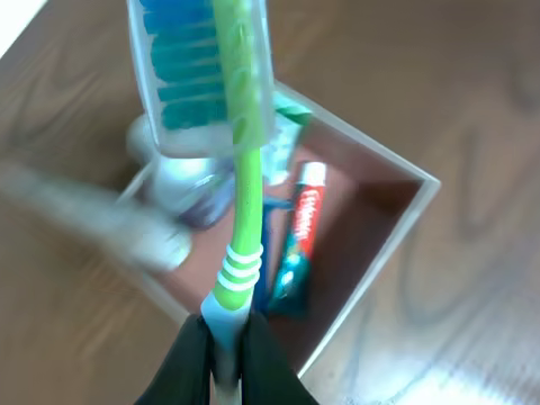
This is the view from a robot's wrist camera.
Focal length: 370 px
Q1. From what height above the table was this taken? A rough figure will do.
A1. about 37 centimetres

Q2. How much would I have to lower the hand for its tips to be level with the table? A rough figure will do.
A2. about 27 centimetres

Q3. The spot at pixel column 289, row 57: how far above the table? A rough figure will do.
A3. about 0 centimetres

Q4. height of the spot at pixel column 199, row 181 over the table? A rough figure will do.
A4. about 11 centimetres

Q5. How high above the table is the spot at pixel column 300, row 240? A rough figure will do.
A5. about 2 centimetres

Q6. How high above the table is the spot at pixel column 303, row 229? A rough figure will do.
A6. about 2 centimetres

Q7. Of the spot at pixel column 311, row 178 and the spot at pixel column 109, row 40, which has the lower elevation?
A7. the spot at pixel column 109, row 40

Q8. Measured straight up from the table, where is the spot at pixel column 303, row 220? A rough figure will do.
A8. about 2 centimetres

